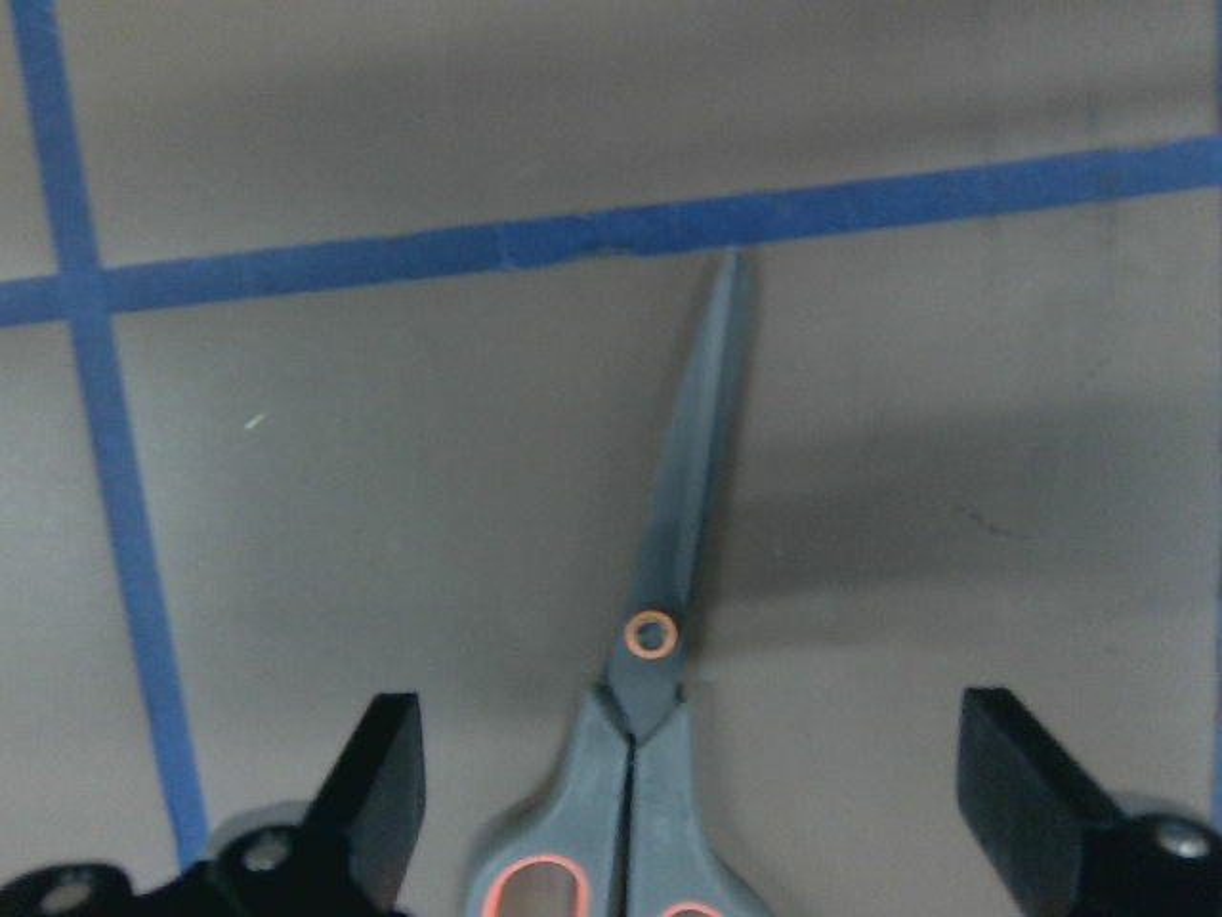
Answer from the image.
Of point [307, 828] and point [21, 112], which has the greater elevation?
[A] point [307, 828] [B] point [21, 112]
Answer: A
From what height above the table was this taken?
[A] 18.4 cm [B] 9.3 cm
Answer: A
